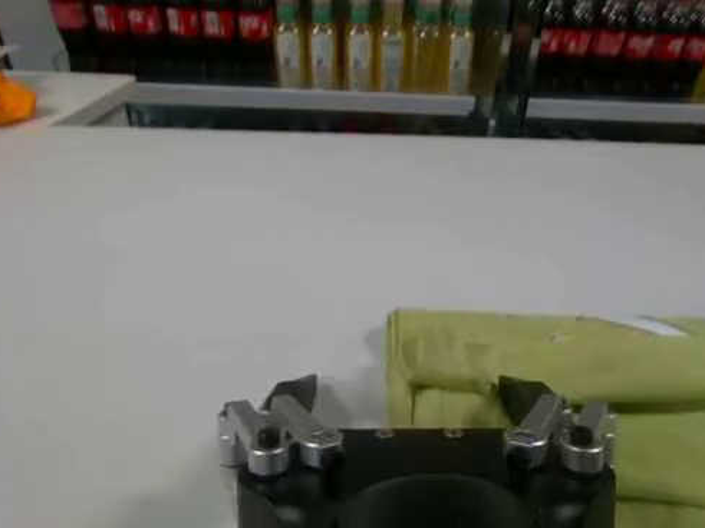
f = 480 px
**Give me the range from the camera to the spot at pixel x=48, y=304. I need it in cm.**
28.8 cm.

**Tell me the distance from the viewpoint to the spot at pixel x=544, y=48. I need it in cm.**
I'd estimate 99.2 cm.

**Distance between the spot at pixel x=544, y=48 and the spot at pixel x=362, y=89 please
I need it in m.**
Close to 0.400 m.

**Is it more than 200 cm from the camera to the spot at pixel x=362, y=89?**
No

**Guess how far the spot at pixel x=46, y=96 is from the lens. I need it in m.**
Around 0.671 m.

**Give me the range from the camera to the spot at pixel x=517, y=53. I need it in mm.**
Approximately 908 mm.

